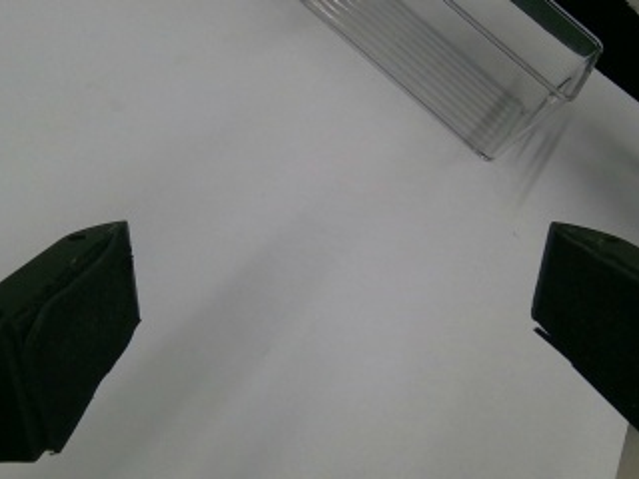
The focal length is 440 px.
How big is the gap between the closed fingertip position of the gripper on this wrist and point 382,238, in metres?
0.162

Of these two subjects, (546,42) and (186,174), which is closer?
(186,174)

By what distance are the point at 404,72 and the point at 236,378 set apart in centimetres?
26.9

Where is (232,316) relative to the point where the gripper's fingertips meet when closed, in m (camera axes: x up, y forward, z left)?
(-0.037, 0.104, 0.050)

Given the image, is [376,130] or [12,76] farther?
[376,130]

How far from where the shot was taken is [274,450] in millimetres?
197

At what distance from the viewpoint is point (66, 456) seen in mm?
168

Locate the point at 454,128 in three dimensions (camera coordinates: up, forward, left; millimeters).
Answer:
(87, 341, -105)

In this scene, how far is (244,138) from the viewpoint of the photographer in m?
0.267

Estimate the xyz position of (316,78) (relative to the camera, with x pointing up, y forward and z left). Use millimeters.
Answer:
(116, 313, 2)

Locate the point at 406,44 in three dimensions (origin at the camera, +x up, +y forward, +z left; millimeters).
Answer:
(164, 366, -73)

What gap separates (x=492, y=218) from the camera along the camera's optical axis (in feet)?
1.032

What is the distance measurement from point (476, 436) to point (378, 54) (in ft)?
0.920

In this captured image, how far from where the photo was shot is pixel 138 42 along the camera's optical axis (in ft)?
0.887

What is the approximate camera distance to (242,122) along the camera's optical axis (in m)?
0.272

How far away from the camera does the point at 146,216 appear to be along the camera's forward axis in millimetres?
223

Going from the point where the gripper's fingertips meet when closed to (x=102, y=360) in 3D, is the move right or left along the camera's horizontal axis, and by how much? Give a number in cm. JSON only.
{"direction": "left", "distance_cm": 4.5}

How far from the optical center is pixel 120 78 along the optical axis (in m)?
0.254

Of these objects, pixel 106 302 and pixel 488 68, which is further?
pixel 488 68

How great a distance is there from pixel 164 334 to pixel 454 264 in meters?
0.181

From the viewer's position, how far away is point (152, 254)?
215 millimetres

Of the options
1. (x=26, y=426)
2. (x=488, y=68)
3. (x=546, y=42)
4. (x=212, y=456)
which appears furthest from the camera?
(x=488, y=68)

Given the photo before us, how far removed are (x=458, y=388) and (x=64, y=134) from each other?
256 millimetres

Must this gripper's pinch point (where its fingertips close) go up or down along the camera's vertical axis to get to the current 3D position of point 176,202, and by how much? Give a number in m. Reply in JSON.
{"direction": "up", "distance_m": 0.022}

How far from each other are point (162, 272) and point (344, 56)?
8.69 inches

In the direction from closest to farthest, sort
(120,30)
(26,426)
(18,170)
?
(26,426)
(18,170)
(120,30)

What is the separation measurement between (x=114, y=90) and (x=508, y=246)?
27.5 cm
